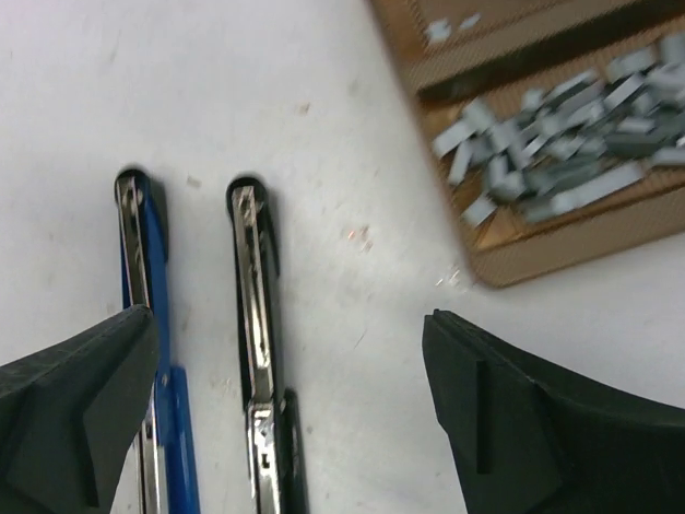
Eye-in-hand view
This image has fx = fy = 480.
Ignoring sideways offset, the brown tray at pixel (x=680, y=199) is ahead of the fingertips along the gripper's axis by 8.1 cm.
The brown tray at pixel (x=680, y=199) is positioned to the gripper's right.
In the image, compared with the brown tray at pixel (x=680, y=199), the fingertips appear lower.
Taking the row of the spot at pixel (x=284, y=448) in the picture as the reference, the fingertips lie above it.
